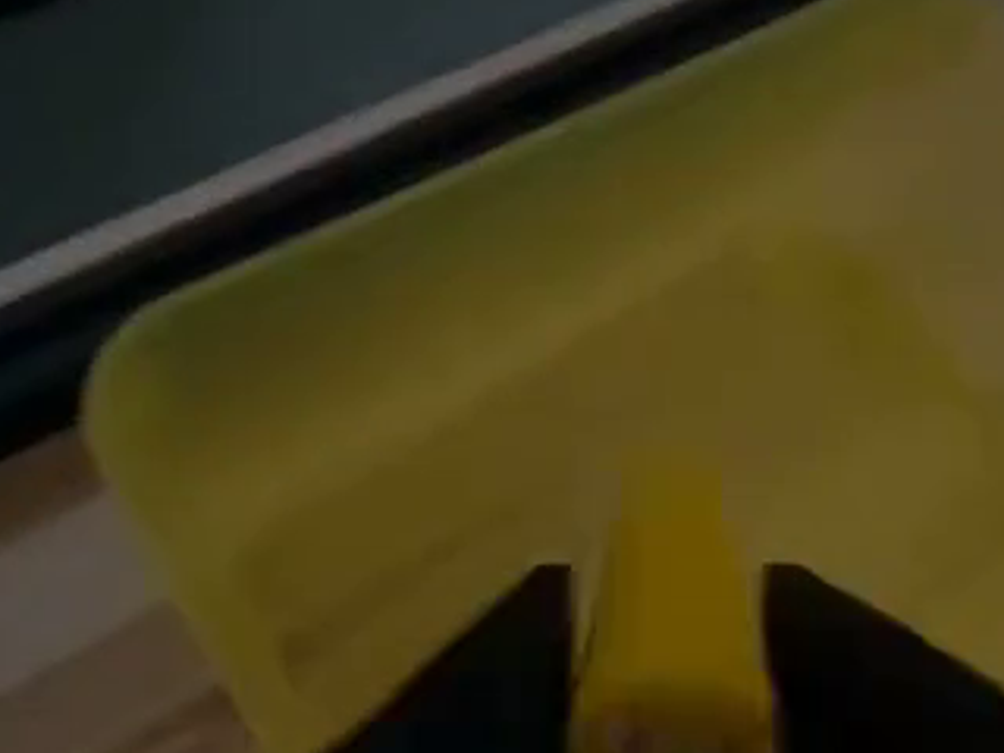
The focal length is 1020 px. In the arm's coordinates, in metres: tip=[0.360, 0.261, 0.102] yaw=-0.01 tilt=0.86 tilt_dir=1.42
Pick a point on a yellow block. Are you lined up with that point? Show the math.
Yellow block: at (663, 691)
Spot straight below the gripper: (672, 618)
Error right in the picture ≈ -0.007 m
Error up in the picture ≈ -0.015 m
Picture right, in the arm's axes = (cos(yaw), sin(yaw)) = (cos(-0.01), sin(-0.01)) = (1.000, -0.010)
Picture up, in the arm's axes = (-sin(yaw), cos(yaw)) = (0.010, 1.000)
Move = error right × picture right + error up × picture up = -0.007 × (1.000, -0.010) + (-0.015) × (0.010, 1.000) = (-0.007, -0.015) m
Goal = tip + move = (0.360, 0.261) + (-0.007, -0.015) = (0.353, 0.246) m
Length of the move = √((-0.007)² + (-0.015)²) = 0.017 m
Lined up (within 0.02 m)? 0.017 < 0.02, so yes
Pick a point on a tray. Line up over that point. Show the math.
Tray: at (886, 340)
Spot straight below the gripper: (672, 618)
Error right in the picture ≈ 0.074 m
Error up in the picture ≈ 0.096 m
Picture right, in the arm's axes = (cos(yaw), sin(yaw)) = (cos(-0.01), sin(-0.01)) = (1.000, -0.010)
Picture up, in the arm's axes = (-sin(yaw), cos(yaw)) = (0.010, 1.000)
Move = error right × picture right + error up × picture up = 0.074 × (1.000, -0.010) + 0.096 × (0.010, 1.000) = (0.075, 0.095) m
Goal = tip + move = (0.360, 0.261) + (0.075, 0.095) = (0.435, 0.356) m
Length of the move = √(0.075² + 0.095²) = 0.121 m
Lined up already (within 0.02 m)? 0.121 ≥ 0.02, so no
